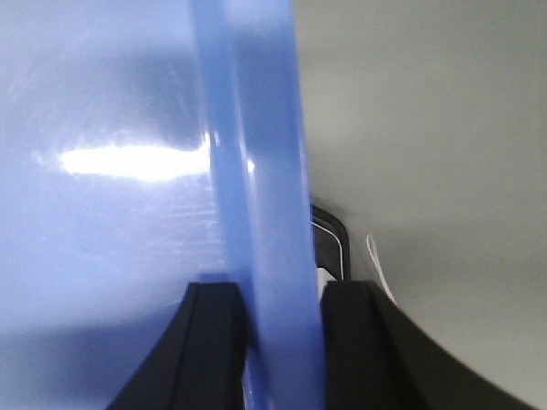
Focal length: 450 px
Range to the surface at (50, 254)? 126 mm
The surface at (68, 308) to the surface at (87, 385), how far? 24 mm
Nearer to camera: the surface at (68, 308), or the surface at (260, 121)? the surface at (260, 121)
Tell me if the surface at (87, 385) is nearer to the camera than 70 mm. no
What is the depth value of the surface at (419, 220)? 962 mm
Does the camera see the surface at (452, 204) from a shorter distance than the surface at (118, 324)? no
